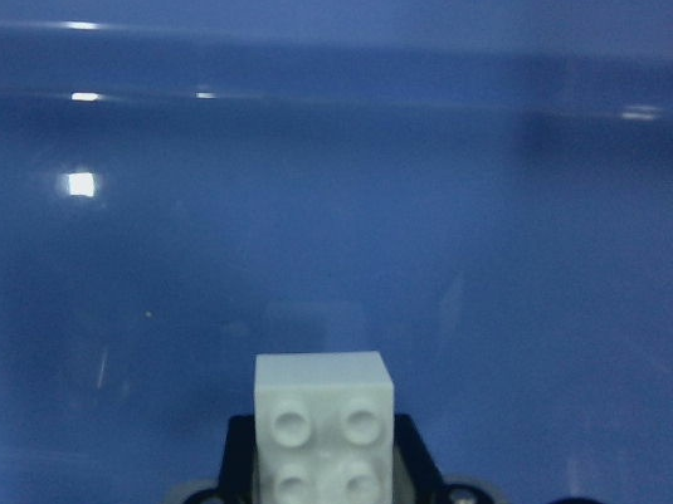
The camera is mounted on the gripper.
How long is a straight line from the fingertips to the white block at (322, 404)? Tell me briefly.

Approximately 2.6 cm.

